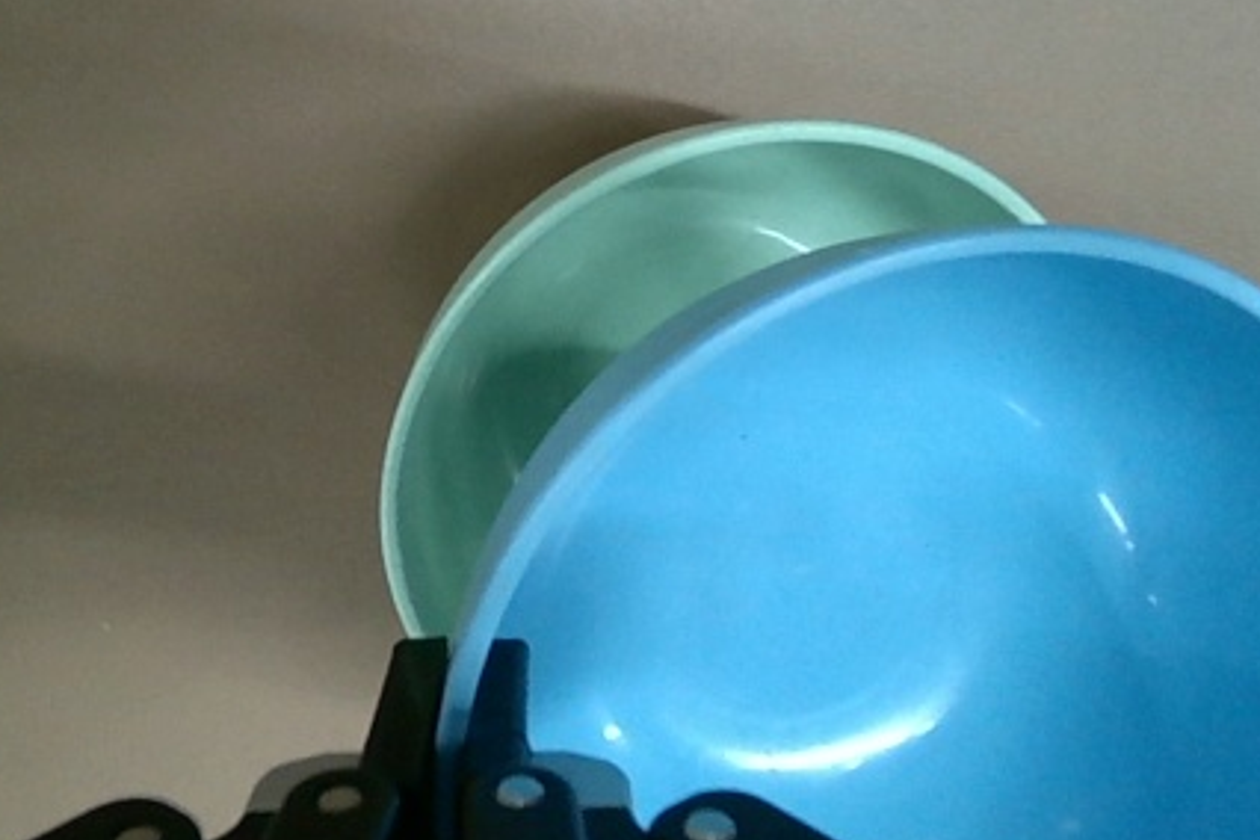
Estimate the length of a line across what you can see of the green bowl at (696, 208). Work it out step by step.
True span ≈ 10.4 cm
Edge pixels: (383, 491), (898, 133)
Apparent span = √((898 − 383)² + (491 − 133)²) = 627 px
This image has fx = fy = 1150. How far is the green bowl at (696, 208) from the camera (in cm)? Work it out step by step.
Distance = focal length × true span ÷ apparent span = 1150 × 10.4 ÷ 627 = 19.1 cm
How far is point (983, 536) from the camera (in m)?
0.168
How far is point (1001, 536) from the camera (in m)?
0.168
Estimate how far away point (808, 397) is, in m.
0.158
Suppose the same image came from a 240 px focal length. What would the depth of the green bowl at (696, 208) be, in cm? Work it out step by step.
Distance = focal length × true span ÷ apparent span = 240 × 10.4 ÷ 627 = 4.0 cm
